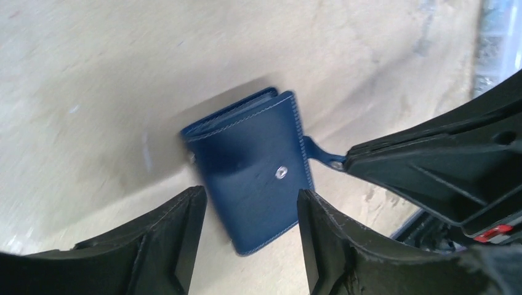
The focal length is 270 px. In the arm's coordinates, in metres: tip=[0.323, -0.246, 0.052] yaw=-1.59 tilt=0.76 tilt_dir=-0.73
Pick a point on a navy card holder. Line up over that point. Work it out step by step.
Navy card holder: pixel (247, 144)
Going straight down, the gripper lands at: (232, 179)
Offset right in the picture ≈ 0.010 m
Offset up in the picture ≈ 0.022 m
Picture right, in the arm's axes = (cos(yaw), sin(yaw)) = (cos(-1.59), sin(-1.59)) = (-0.019, -1.000)
Picture up, in the arm's axes = (-sin(yaw), cos(yaw)) = (1.000, -0.019)
Move = offset right × picture right + offset up × picture up = 0.010 × (-0.019, -1.000) + 0.022 × (1.000, -0.019) = (0.022, -0.010) m
Target = tip + move = (0.323, -0.246) + (0.022, -0.010) = (0.345, -0.256) m
Length of the move = √(0.022² + (-0.010)²) = 0.024 m
Already lined up (within 0.02 m)? 0.024 ≥ 0.02, so no
